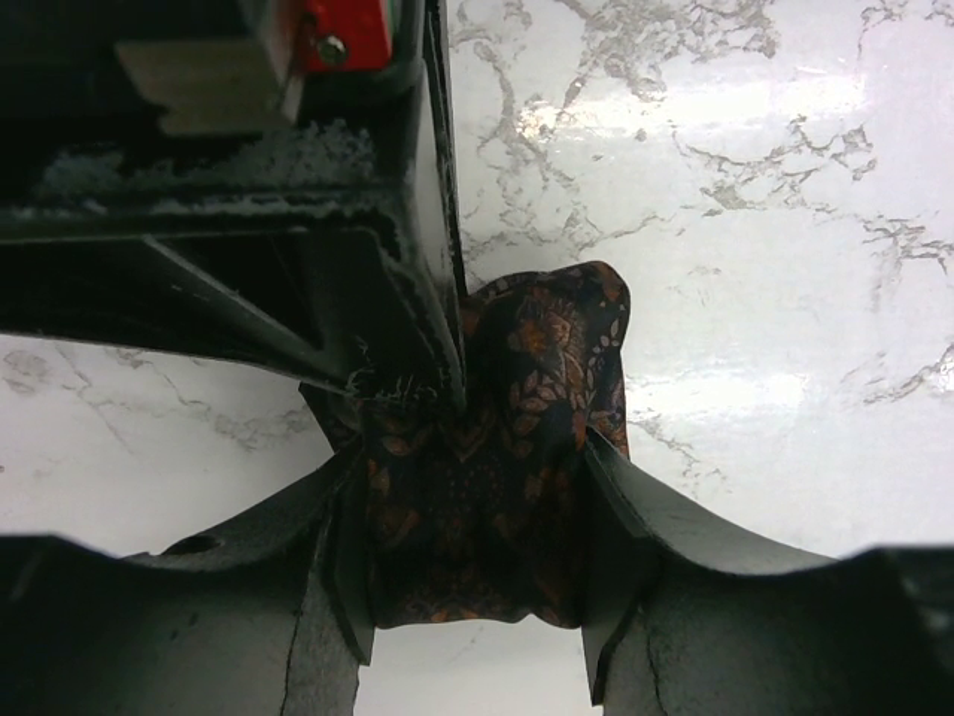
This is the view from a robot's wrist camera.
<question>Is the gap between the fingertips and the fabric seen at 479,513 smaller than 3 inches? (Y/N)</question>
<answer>Y</answer>
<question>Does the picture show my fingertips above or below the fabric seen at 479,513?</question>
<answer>above</answer>
